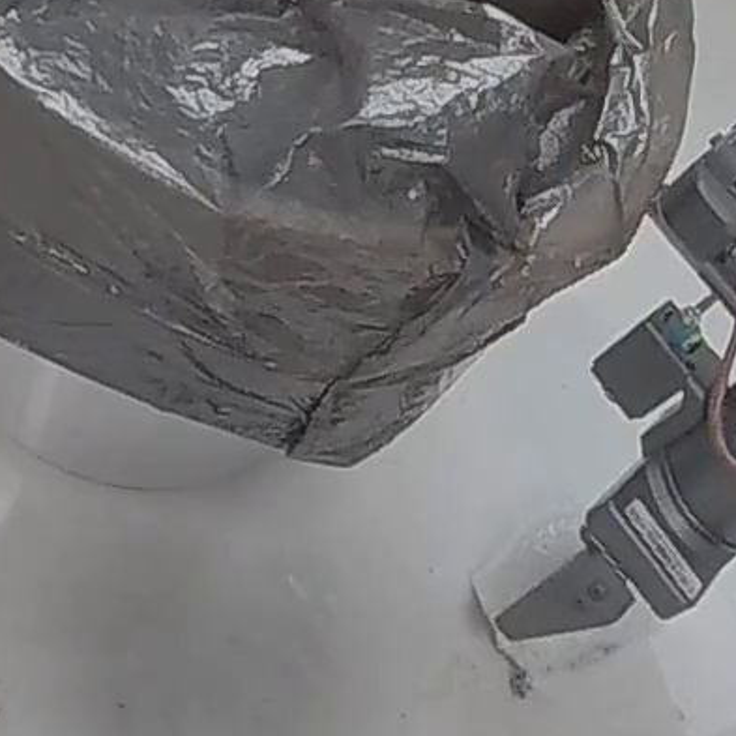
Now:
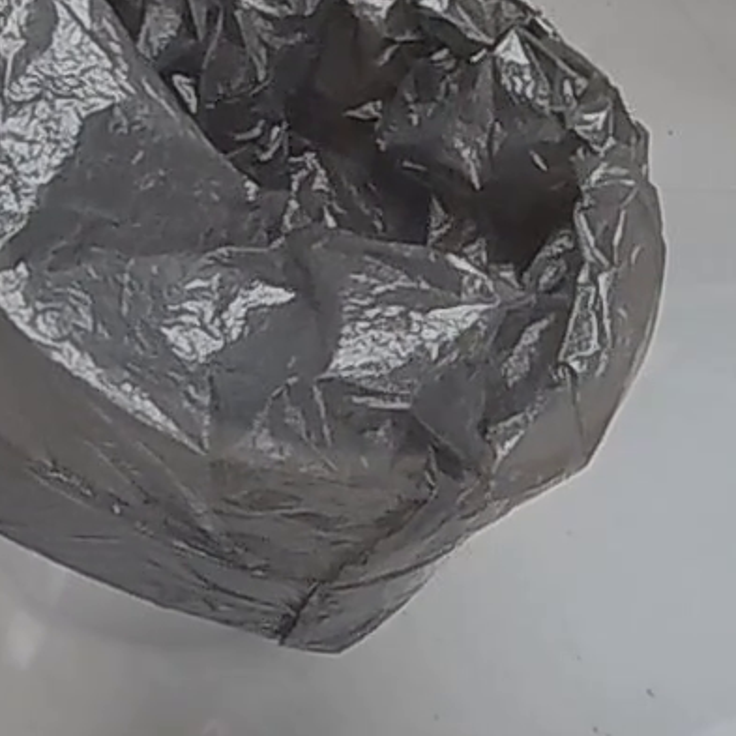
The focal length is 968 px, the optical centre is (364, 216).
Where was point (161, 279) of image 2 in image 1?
[166, 39]
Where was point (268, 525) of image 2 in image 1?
[284, 301]
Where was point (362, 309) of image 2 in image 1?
[391, 60]
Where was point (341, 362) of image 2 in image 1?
[370, 112]
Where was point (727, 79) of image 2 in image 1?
out of view
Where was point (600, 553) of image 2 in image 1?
[595, 409]
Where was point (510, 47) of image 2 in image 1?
out of view
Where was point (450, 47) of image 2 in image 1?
out of view
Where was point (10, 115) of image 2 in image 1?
out of view
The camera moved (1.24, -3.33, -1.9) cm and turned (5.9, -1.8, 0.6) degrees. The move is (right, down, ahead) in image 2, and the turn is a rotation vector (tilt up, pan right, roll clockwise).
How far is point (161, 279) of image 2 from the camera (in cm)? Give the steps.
Match in image 1: (166, 39)
Lens distortion: small
Corrected for the turn = (166, 39) rotated by (-5.9, 1.8, -0.6) degrees = (199, 143)
Parallax in y = 143 - 279 = -136 px
Pixels from centre = 143 - 216 = -73 px
Depth = (focal length * move down - pixels from centre * move ahead) / parallax = (968 * (-3.33) - (-73) * (-1.9)) / (-136) = (-3223.44 - 138.7) / (-136) = -3362.14 / (-136) = 24.7 cm
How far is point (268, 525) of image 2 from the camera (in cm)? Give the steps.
Match in image 1: (284, 301)
Lens distortion: too large to triangulate
Depth by eye ~ 22.3 cm
